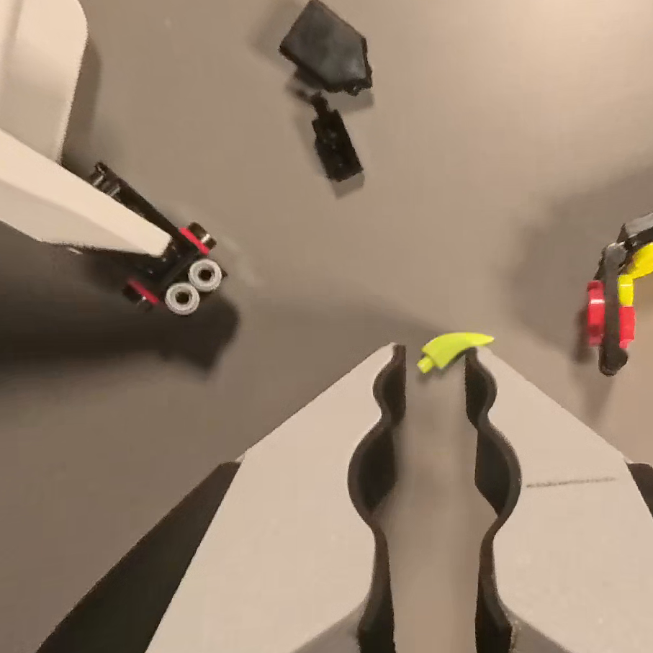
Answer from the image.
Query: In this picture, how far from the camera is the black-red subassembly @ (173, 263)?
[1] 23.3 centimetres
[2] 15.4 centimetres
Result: 2
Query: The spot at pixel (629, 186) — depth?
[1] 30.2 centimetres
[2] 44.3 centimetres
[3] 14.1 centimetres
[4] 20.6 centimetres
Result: 3
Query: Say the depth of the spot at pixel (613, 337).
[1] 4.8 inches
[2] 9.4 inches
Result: 1
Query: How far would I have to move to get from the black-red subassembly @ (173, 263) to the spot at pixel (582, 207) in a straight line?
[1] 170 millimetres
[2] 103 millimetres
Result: 2
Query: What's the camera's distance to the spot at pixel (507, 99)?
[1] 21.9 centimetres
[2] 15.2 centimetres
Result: 2
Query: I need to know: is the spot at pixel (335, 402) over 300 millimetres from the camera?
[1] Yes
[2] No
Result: 2
